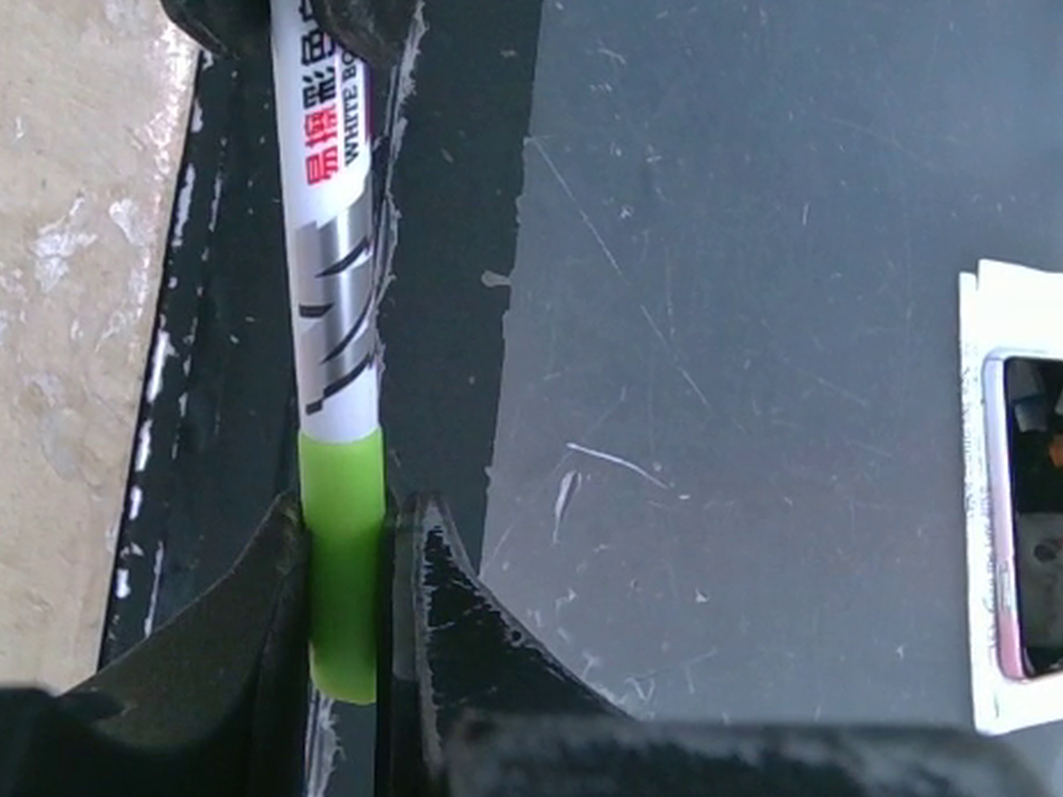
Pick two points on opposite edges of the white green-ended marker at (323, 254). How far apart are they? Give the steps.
True size ≈ 1.0 cm
Opposite edges: (287, 257), (374, 252)
Size in the image = sqrt((374 - 287)^2 + (257 - 252)^2) = 87 px
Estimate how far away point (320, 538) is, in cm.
12.8
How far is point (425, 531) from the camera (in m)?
0.129
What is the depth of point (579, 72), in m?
0.345
